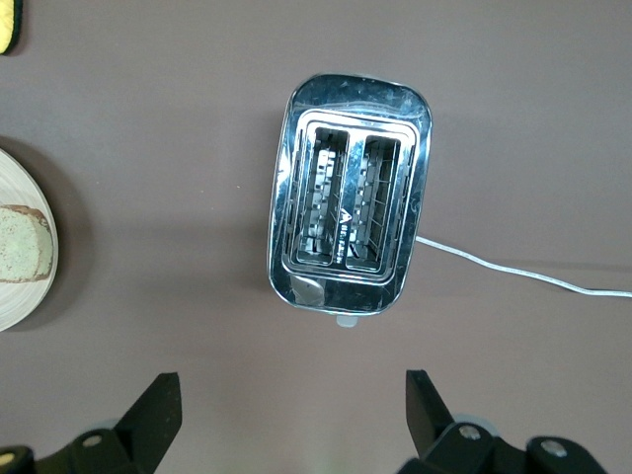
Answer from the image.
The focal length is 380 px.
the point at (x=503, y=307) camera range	59.7cm
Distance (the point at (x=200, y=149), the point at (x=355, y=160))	27.4cm
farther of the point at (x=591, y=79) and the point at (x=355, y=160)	The point at (x=591, y=79)
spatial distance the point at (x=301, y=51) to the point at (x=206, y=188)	23.8cm
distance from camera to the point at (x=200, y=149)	55.7cm
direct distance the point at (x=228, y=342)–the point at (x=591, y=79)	66.4cm
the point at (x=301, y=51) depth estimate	53.6cm
